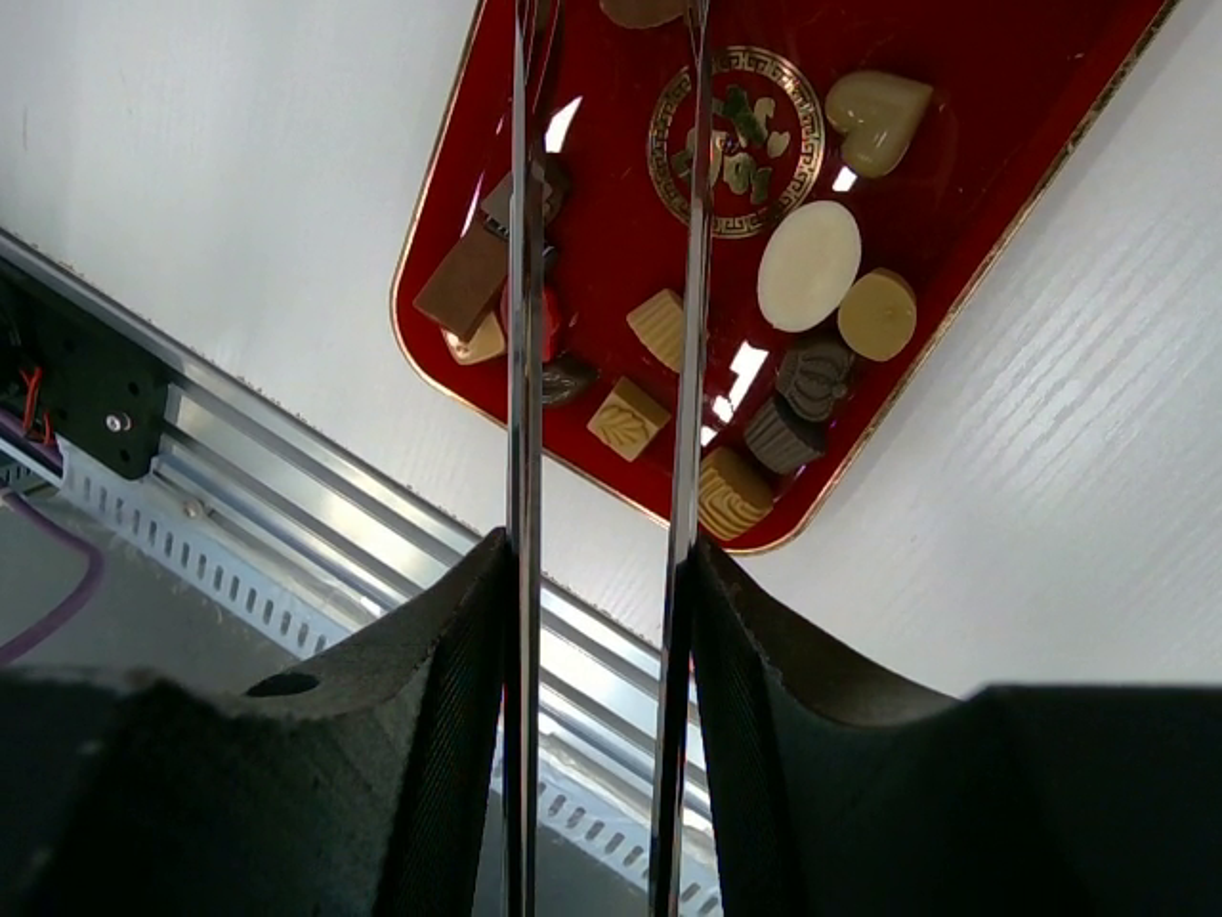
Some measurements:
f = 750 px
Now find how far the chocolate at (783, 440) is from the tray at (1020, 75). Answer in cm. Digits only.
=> 11.9
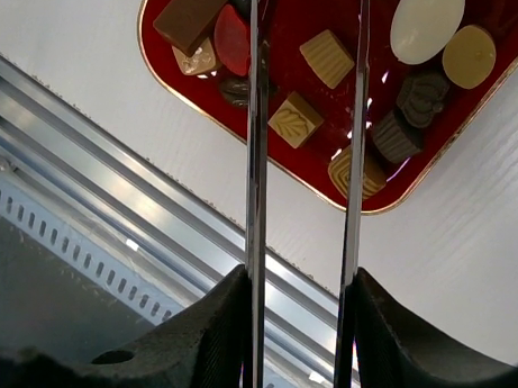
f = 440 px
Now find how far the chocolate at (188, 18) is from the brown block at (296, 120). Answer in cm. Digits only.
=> 7.1
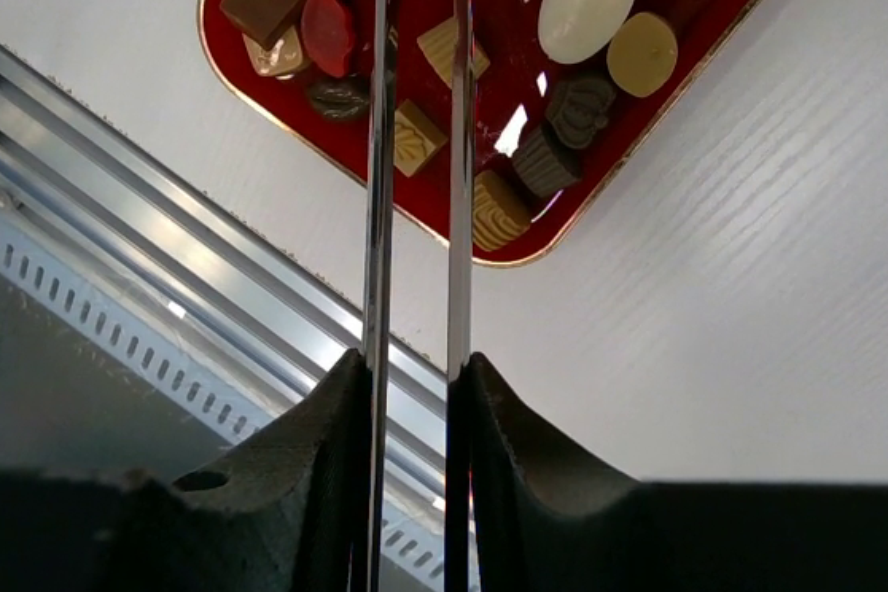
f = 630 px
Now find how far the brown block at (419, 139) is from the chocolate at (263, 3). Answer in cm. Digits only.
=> 7.4
